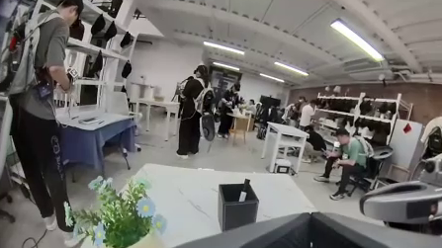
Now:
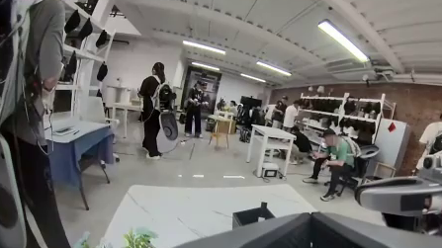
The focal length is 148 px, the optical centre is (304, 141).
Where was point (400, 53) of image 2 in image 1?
[417, 52]
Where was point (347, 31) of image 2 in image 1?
[361, 30]
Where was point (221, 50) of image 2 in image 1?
[241, 51]
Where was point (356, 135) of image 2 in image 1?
[371, 136]
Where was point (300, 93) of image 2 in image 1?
[317, 93]
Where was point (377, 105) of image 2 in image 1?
[392, 105]
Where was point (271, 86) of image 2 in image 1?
[289, 86]
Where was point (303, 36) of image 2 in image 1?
[318, 36]
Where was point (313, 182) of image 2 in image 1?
[325, 180]
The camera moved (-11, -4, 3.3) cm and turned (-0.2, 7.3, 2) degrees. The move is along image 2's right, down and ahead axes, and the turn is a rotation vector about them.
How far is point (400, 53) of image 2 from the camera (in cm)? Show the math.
Same point in image 1: (417, 52)
Lens distortion: too large to triangulate
Estimated depth ≈ 244.2 cm
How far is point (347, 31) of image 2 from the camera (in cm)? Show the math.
Same point in image 1: (361, 30)
Lens distortion: too large to triangulate
Estimated depth ≈ 234.7 cm
